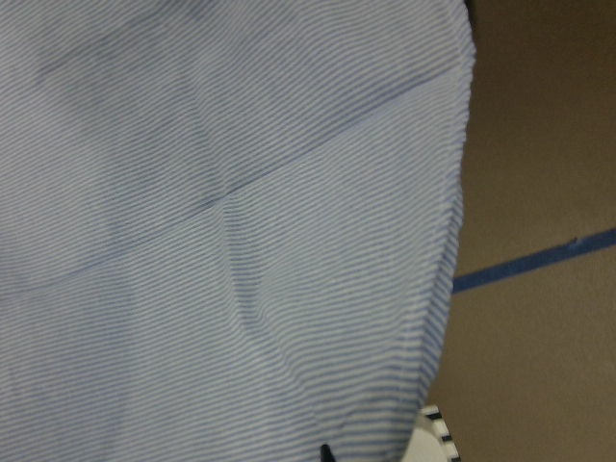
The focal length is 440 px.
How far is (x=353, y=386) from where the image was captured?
15.9 cm

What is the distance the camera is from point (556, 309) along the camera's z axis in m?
0.27

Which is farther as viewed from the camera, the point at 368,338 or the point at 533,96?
the point at 533,96

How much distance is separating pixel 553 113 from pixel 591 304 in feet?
0.38

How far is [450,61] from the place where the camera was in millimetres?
197

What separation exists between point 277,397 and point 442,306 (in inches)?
3.21

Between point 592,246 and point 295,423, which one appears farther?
point 592,246

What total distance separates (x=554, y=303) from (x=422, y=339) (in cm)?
15.9

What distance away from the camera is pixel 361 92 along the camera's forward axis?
0.680 feet

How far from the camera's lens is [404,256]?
175 millimetres

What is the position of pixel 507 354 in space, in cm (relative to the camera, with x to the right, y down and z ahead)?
(12.5, 7.9, 28.0)

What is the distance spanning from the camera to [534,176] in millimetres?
245

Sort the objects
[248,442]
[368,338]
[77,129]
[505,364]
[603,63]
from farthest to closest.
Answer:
[505,364], [77,129], [603,63], [248,442], [368,338]

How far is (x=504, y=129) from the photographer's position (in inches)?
9.44

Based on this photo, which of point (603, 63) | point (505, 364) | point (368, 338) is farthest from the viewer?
point (505, 364)

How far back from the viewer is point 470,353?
284mm

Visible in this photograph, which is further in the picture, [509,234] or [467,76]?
[509,234]

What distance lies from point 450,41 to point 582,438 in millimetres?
264

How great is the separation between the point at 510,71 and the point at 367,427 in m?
0.19

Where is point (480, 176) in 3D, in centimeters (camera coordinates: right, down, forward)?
(9.6, -3.0, 25.0)

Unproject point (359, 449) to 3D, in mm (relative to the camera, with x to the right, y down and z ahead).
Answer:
(16, 71, 143)

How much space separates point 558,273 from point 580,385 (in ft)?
0.26

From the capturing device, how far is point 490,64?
231 millimetres
